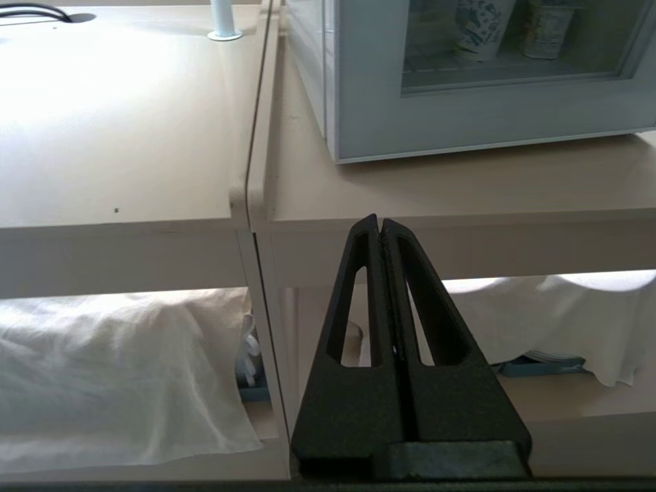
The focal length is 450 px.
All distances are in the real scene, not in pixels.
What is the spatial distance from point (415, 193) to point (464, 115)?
9.0 centimetres

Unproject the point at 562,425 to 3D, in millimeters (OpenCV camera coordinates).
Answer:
(420, 323, 787)

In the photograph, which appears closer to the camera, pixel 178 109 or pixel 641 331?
pixel 178 109

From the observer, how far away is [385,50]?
0.38 metres

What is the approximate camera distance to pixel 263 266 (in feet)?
1.47

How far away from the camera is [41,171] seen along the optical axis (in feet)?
1.50

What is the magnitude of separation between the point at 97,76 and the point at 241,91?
212mm

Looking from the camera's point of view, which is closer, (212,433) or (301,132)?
(301,132)

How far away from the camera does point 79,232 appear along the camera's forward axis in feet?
1.32

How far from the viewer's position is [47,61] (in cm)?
66.5

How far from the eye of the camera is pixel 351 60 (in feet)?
1.24

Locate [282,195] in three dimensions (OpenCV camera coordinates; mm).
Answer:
(-44, -48, 432)

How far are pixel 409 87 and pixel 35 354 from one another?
0.67 meters

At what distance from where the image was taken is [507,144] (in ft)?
1.53

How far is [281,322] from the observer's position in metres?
0.52

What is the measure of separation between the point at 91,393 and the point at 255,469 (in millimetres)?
312

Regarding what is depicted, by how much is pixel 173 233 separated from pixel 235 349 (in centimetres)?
35.8

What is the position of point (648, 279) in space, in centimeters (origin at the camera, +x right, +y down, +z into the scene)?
(49.1, 5.1, 67.2)

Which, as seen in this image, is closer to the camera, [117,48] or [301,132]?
[301,132]

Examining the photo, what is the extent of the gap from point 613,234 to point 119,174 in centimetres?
49.8

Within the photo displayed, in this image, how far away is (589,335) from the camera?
2.336 ft

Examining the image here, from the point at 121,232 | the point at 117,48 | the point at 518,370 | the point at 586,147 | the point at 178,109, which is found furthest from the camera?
the point at 518,370

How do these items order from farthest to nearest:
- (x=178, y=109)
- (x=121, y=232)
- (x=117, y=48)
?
(x=117, y=48)
(x=178, y=109)
(x=121, y=232)
